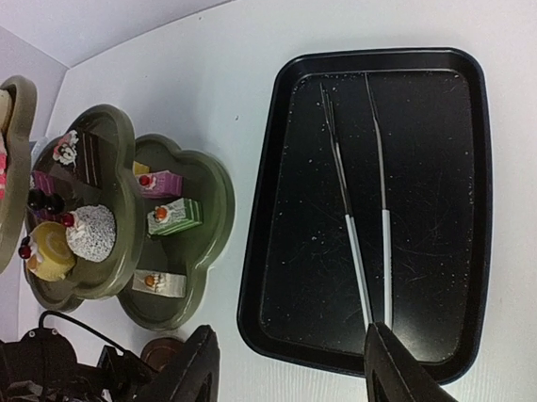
Query: If the gripper sweeps from the far left of the camera view to the far right, does it pass the pink cake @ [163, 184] after or before passing its current position?
Result: Before
Query: Viewed in portrait after a clockwise quarter-turn, does the pink cake lie toward the bottom or top?
Result: Top
